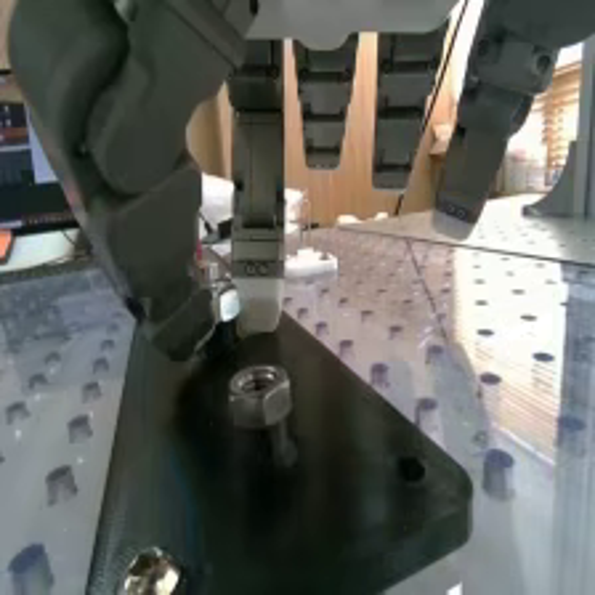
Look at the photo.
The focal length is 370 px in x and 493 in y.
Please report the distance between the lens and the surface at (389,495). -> The surface at (389,495) sits about 0.069m away.
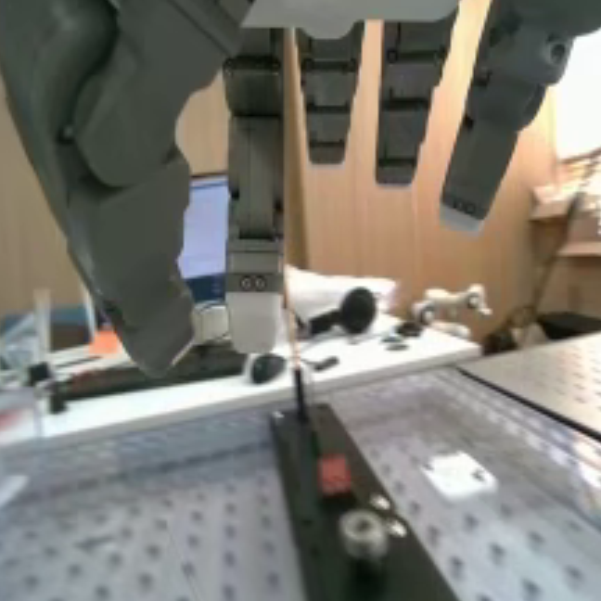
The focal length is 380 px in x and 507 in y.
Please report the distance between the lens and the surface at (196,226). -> The surface at (196,226) sits about 1.172m away.
